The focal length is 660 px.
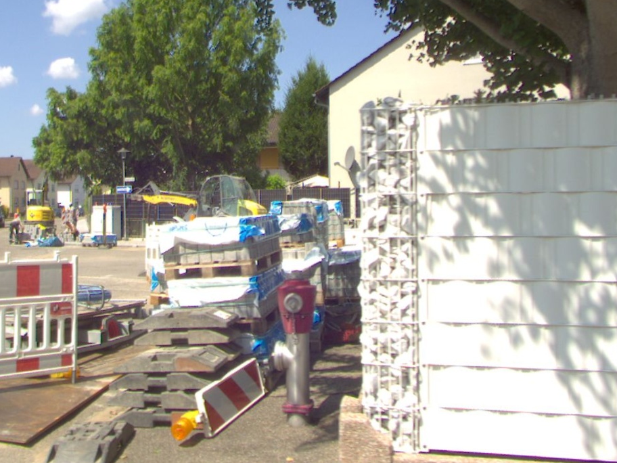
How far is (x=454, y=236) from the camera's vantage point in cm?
341

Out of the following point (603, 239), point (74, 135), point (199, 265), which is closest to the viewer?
point (603, 239)

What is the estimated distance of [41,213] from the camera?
34292mm

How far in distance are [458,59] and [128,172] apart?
31046 millimetres

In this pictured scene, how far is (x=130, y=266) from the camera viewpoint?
15.7 metres

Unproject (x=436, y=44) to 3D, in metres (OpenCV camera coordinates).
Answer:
(1.41, -2.05, 7.92)

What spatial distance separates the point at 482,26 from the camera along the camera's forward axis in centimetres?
534

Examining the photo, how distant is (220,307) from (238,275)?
41cm

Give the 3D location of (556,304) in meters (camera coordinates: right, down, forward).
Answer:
(1.13, 0.32, 3.40)

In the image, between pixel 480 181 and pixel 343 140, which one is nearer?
pixel 480 181

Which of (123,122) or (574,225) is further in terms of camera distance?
(123,122)

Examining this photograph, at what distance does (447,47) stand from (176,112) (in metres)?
22.7

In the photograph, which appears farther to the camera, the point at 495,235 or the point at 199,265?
the point at 199,265

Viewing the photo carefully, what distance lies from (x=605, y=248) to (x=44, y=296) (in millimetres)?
4139

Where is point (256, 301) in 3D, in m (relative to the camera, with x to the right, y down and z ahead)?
(-0.44, 0.55, 5.50)

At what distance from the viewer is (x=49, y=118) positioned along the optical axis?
33.2m

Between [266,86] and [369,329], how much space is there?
23.3 m

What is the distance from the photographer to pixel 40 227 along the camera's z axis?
94.4 feet

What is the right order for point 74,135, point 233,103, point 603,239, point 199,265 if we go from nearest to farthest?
point 603,239, point 199,265, point 233,103, point 74,135

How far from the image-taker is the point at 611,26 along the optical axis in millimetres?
3822

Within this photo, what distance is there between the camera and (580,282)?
339cm

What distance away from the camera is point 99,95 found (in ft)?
99.8

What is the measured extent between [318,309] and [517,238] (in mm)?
1668
